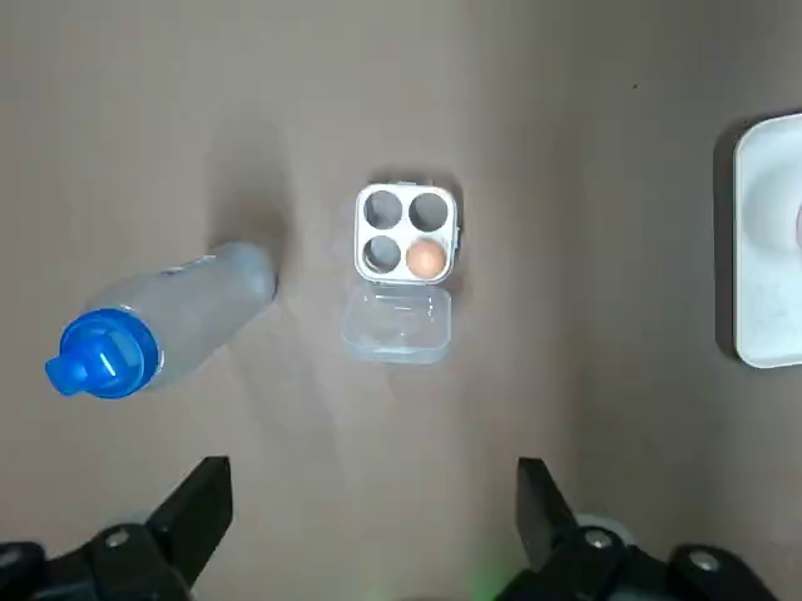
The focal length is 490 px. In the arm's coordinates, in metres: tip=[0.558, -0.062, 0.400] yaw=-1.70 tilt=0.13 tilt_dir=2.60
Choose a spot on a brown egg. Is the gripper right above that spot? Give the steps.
Brown egg: pixel (424, 256)
Going straight down, the gripper lands at: (418, 272)
Offset right in the image ≈ 0.006 m
Offset up in the image ≈ 0.017 m
Image right, in the arm's axes = (cos(yaw), sin(yaw)) = (cos(-1.70), sin(-1.70)) = (-0.129, -0.992)
Image up, in the arm's axes = (-sin(yaw), cos(yaw)) = (0.992, -0.129)
Move = offset right × image right + offset up × image up = 0.006 × (-0.129, -0.992) + 0.017 × (0.992, -0.129) = (0.016, -0.008) m
Target = tip + move = (0.558, -0.062) + (0.016, -0.008) = (0.574, -0.070) m
Distance to move = √(0.016² + (-0.008)²) = 0.018 m
Lined up (within 0.02 m)? 0.018 < 0.02, so yes
